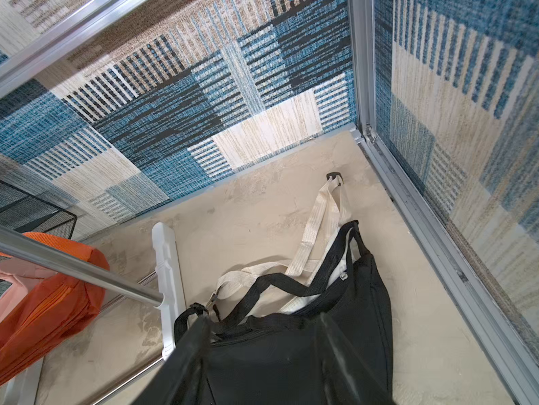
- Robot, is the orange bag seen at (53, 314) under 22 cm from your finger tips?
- No
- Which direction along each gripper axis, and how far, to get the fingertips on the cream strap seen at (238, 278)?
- 4.9 cm to the left, 22.5 cm down, 26.1 cm forward
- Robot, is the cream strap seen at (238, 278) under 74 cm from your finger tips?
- Yes
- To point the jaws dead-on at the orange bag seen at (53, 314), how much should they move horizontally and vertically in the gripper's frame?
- 29.3 cm to the left, 18.4 cm down
